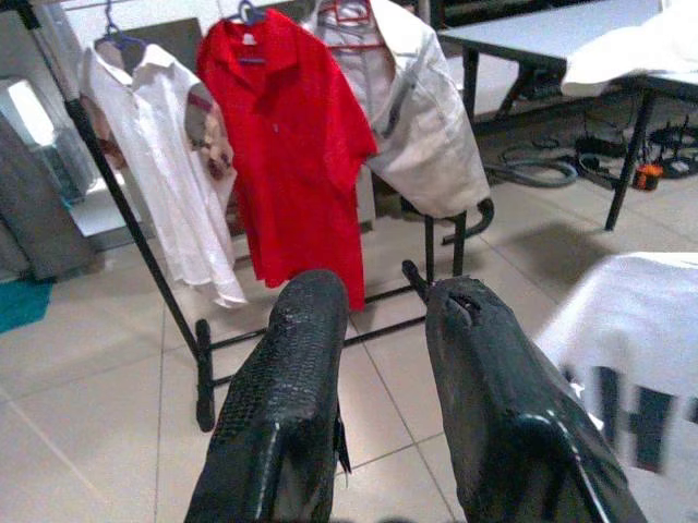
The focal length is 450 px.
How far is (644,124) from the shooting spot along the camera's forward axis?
1.143 meters

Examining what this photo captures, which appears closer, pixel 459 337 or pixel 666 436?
pixel 459 337

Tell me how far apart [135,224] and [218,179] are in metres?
0.214

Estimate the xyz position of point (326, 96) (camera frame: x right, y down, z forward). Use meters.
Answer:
(-0.044, -0.282, 0.759)

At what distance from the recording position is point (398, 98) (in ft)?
2.684

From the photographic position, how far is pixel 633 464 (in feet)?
1.180

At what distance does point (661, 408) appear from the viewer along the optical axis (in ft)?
1.084

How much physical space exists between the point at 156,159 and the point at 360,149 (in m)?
0.371

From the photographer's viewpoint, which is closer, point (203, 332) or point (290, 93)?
point (290, 93)

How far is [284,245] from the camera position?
1.012 meters

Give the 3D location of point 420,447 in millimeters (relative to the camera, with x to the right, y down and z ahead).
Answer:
(140, 385, 898)

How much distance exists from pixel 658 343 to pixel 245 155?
766 millimetres

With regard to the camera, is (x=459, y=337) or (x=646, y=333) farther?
(x=646, y=333)

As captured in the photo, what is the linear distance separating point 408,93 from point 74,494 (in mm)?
1048

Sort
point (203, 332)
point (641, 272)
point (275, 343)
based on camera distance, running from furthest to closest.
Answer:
point (203, 332) → point (641, 272) → point (275, 343)

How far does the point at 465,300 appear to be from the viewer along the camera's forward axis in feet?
0.262

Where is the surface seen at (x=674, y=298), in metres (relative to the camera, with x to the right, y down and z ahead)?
(0.227, 0.027, 0.308)

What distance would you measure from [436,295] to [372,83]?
0.849 metres

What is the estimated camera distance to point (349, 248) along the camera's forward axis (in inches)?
36.19

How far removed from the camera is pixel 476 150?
2.901ft

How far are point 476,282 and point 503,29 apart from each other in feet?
3.210

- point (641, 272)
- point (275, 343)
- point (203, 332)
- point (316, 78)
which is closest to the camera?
point (275, 343)

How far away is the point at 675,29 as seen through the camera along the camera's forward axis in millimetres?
593
